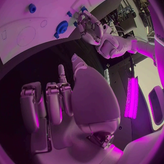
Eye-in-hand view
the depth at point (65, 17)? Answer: 14.6 cm
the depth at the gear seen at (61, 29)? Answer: 17.6 cm
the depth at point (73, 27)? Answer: 26.7 cm
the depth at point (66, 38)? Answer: 35.3 cm
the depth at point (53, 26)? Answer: 14.7 cm
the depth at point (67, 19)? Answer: 16.6 cm
